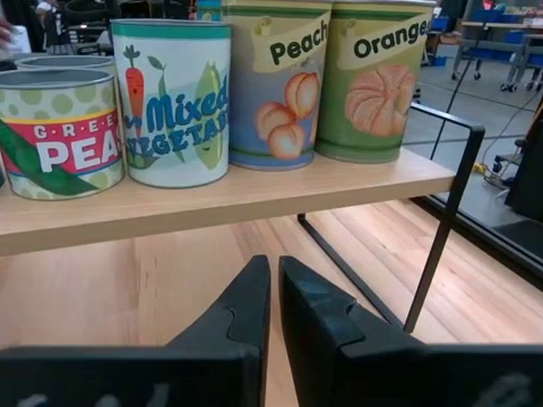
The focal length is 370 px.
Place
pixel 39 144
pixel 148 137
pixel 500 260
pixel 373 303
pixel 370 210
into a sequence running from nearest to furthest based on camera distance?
pixel 39 144
pixel 148 137
pixel 373 303
pixel 500 260
pixel 370 210

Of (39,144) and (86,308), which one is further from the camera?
(86,308)

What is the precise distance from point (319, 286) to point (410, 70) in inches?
7.77

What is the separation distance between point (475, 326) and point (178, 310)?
26.2 cm

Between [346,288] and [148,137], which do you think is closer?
[148,137]

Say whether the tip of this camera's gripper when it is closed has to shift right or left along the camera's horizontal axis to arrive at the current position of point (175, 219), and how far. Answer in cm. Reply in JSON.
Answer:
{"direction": "left", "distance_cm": 5.1}

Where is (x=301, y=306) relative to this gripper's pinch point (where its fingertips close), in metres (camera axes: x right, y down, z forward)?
(0.004, 0.003, -0.032)

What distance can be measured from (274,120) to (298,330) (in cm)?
16.0

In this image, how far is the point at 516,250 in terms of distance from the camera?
41.7 cm

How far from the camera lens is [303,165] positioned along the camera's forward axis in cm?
24.7

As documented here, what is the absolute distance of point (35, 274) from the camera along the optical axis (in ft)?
1.113

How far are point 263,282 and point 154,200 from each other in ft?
0.406

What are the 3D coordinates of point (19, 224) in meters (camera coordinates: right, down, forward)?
(-0.117, 0.010, 0.161)

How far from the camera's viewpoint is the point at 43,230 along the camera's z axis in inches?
6.30

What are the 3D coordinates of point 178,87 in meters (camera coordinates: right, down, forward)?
(-0.047, -0.058, 0.180)

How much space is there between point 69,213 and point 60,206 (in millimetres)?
10

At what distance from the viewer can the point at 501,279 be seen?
395 mm

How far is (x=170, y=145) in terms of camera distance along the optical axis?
0.193 meters

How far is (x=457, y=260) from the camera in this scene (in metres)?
0.420

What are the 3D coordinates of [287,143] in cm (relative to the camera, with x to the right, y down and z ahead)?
(1.0, -3.8, 23.0)

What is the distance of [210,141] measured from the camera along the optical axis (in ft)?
0.665

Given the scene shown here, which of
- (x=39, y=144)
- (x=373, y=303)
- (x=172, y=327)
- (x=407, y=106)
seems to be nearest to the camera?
(x=39, y=144)

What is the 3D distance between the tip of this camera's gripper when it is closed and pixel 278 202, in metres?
0.099

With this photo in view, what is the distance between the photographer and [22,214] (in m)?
0.168

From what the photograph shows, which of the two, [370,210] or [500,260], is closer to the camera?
[500,260]

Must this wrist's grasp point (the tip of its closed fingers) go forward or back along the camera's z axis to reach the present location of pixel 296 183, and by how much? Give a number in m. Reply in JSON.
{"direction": "forward", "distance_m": 0.115}
